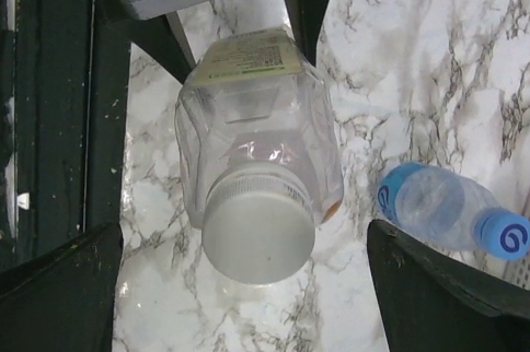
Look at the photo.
If the gripper drifted off the white cap located at (258, 229) and ended up over the blue cap located at (504, 232), which way did it drift, right or left? right
Turning the picture a quarter turn counterclockwise, is the blue cap located at (504, 232) then below or above the white cap located at (258, 229)? above
Switching sharp focus from the blue-labelled bottle located at (436, 204) to the white cap located at (258, 229), should the focus distance move nearer or farther? nearer
